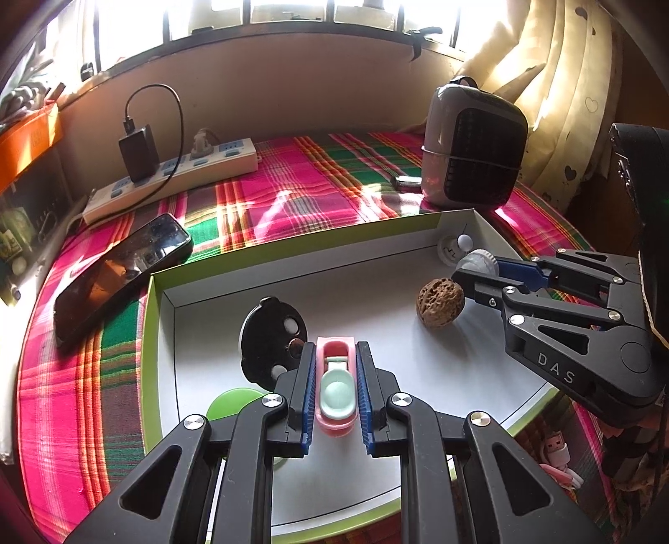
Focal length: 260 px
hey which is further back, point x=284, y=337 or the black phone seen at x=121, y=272 the black phone seen at x=121, y=272
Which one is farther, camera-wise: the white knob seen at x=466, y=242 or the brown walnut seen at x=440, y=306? the white knob
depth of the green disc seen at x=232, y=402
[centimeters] ~9.1 cm
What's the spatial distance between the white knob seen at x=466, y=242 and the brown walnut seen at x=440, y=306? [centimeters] ~6.0 cm
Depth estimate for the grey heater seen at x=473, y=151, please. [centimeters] ~19.1 cm
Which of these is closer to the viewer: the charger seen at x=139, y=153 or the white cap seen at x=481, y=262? the white cap
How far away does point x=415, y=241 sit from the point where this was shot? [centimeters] ~18.9 cm
